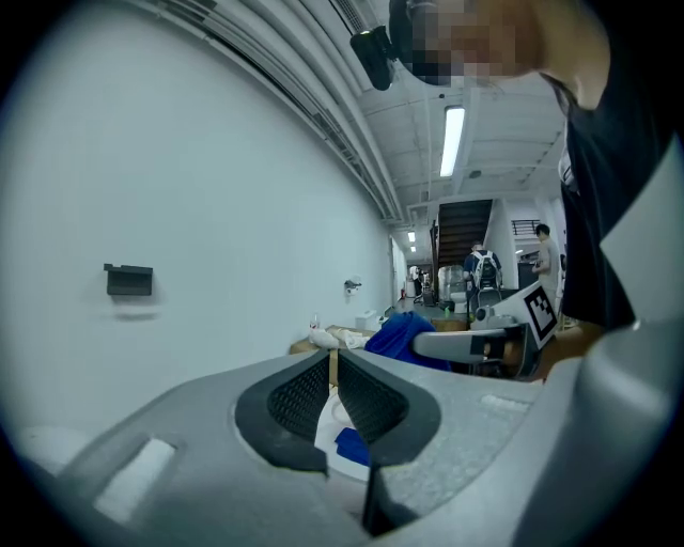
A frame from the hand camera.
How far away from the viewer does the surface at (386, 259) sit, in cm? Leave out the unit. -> 384.4
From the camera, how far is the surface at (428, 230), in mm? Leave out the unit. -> 4051
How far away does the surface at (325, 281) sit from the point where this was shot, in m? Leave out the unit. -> 1.440
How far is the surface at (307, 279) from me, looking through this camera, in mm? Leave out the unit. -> 1221
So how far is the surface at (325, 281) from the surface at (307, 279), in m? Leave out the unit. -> 0.254
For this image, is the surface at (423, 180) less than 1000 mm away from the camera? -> Nope.
